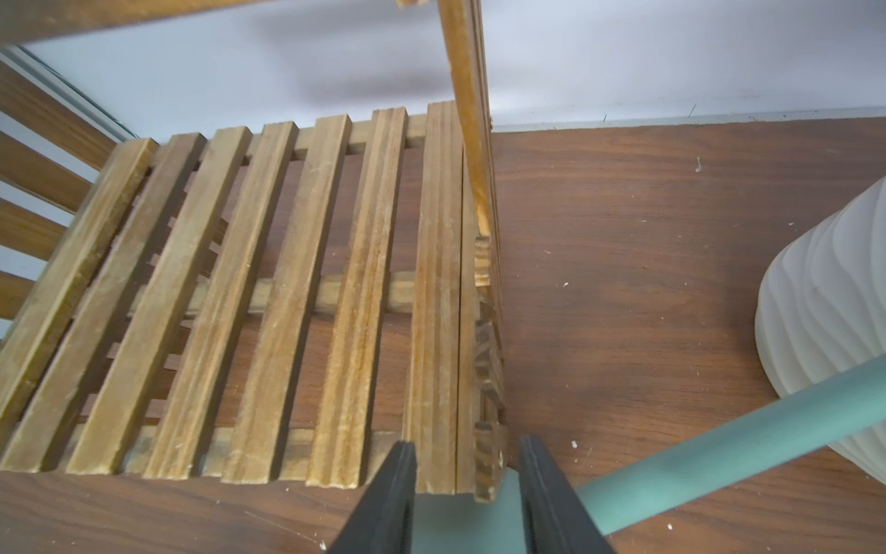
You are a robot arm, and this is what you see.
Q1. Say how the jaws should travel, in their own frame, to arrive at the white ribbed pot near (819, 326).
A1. 22.5cm right; 2.2cm down; 9.8cm forward

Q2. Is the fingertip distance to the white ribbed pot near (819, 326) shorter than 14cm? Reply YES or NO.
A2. NO

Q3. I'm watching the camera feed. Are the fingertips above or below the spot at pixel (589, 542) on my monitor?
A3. above

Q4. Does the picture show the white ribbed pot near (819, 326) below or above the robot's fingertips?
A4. above

